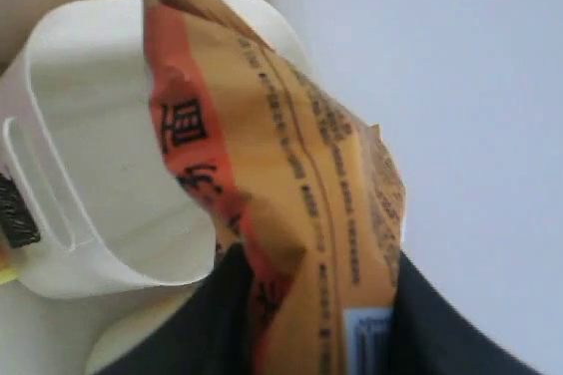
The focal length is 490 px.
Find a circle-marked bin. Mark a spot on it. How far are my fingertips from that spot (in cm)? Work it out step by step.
Where the fingertips would meet: at (315, 279), depth ≈ 12.0 cm
Circle-marked bin: at (121, 228), depth ≈ 40.7 cm
Ahead = object depth - fingertip depth = 40.7 - 12.0 = 28.7 cm
Right of the fingertips ≈ -16.1 cm
Down from the fingertips ≈ 3.4 cm
Distance = sqrt(ahead^2 + right^2 + down^2) = sqrt(28.7^2 + (-16.1)^2 + 3.4^2) = 33.1 cm
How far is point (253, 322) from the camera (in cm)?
8.2
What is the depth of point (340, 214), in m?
0.081
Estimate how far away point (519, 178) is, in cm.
37.6
